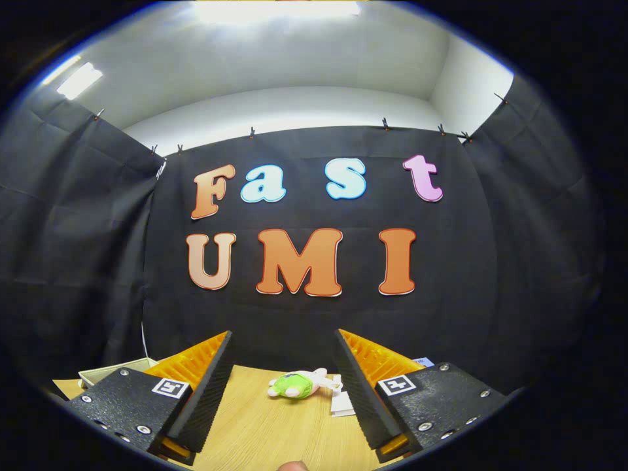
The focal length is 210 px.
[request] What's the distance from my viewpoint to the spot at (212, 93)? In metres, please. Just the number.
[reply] 1.700
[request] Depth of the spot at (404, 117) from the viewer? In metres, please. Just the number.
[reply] 1.575
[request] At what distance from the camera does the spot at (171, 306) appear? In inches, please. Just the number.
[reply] 34.2
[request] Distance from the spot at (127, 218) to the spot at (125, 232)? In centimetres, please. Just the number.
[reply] 9.0
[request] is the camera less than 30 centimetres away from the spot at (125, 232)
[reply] no
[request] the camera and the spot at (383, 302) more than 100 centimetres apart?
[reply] no
